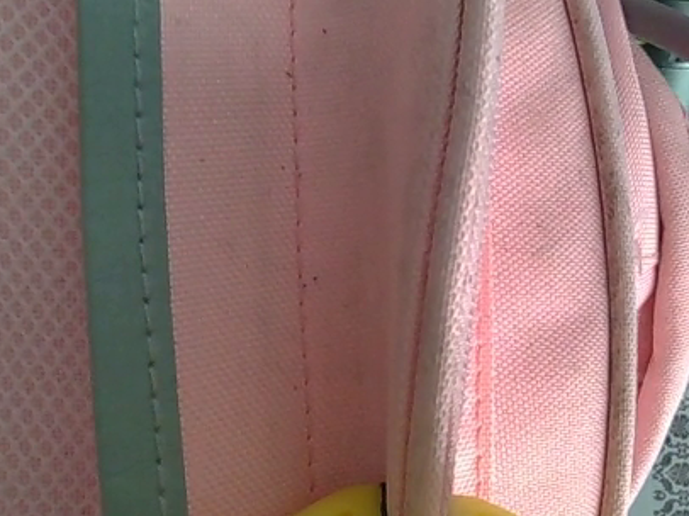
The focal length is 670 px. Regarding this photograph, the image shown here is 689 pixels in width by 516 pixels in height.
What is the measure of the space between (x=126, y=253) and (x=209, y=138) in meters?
0.020

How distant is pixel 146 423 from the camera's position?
0.088 m

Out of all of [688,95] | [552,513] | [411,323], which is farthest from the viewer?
[688,95]

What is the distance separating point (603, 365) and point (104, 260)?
0.081 metres

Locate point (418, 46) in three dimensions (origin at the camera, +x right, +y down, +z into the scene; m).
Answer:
(0.010, -0.027, 0.088)

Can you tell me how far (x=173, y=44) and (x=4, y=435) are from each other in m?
0.056

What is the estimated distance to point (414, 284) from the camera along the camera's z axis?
0.264 ft

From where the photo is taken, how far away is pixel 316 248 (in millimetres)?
99

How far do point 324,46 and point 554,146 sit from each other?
0.133ft

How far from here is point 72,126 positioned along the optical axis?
0.299 ft

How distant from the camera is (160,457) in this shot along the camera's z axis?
0.289ft

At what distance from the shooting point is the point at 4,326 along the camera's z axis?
0.291ft

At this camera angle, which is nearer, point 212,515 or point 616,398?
point 212,515

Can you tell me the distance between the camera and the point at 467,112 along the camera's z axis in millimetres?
80

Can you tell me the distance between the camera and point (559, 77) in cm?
10.9

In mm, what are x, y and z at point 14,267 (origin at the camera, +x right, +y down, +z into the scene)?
(-42, 1, 89)

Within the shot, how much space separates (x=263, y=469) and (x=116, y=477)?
0.019 metres

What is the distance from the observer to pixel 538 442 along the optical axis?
107 mm

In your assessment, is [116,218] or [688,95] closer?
[116,218]

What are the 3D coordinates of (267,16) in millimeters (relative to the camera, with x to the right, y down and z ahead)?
(-11, -35, 100)

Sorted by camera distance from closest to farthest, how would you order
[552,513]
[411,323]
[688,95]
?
[411,323] < [552,513] < [688,95]

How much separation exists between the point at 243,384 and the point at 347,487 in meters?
0.020
